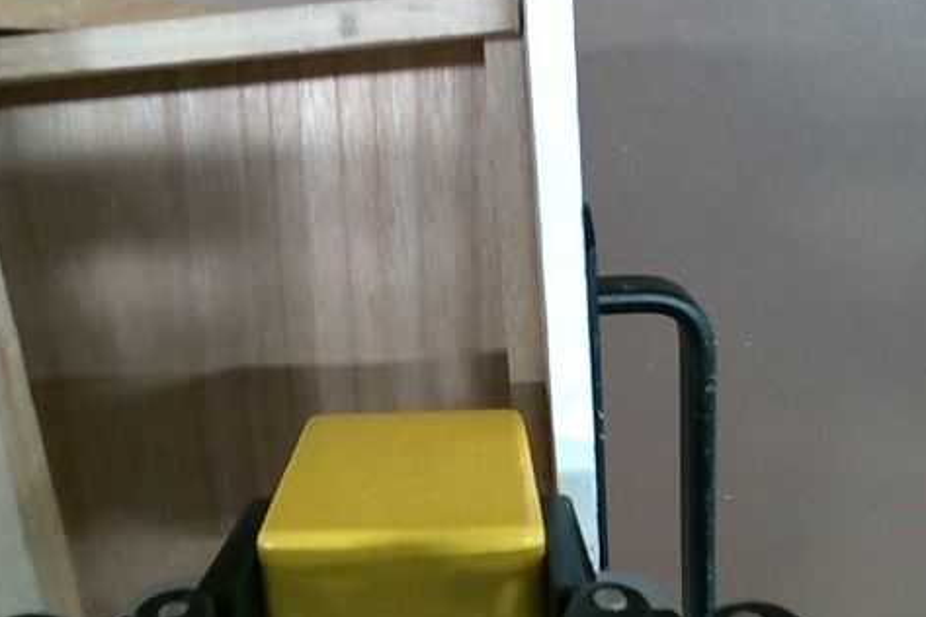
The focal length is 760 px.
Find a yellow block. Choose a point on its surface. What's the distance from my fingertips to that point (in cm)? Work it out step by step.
Where the fingertips would meet: pixel (410, 532), depth ≈ 16.4 cm
Yellow block: pixel (401, 537), depth ≈ 12.9 cm
Ahead = object depth − fingertip depth = 12.9 − 16.4 = -3.5 cm
Right of the fingertips ≈ 0.1 cm
Down from the fingertips ≈ -1.2 cm
Straight-line distance = √(ahead² + right² + down²) = √((-3.5)² + 0.1² + (-1.2)²) = 3.7 cm
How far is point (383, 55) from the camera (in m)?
0.173
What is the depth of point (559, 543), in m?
0.135
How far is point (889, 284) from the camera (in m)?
0.334
